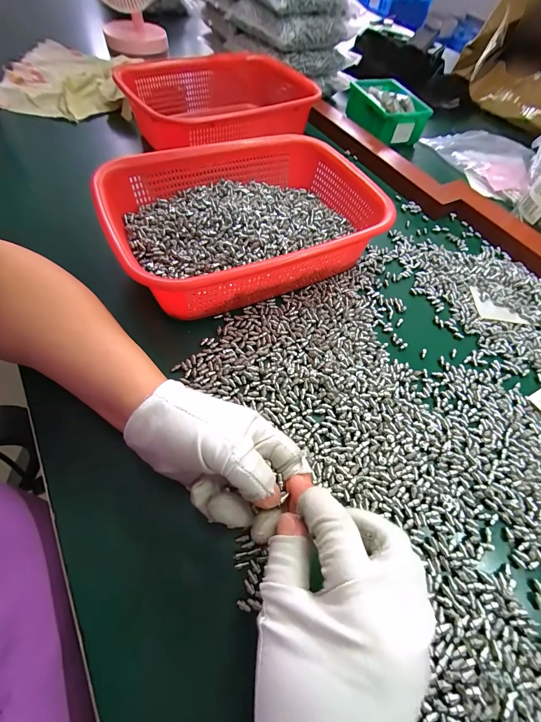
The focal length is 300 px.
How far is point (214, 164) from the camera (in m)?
0.30
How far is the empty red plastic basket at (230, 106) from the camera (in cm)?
50.7
